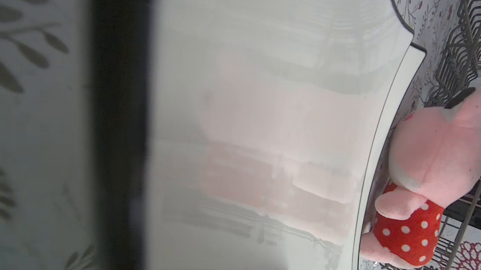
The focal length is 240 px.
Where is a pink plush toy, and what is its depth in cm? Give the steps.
Position in the image: (439, 151)
Opposite edges: (403, 267), (451, 109)
Apparent size = √((451 − 403)² + (267 − 109)²) = 165 px
Physical size ≈ 17.0 cm
Depth = focal length × physical size / apparent size = 240 × 17.0 / 165 = 24.7 cm
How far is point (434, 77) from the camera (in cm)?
35.6
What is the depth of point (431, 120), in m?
0.24
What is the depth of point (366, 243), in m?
0.29
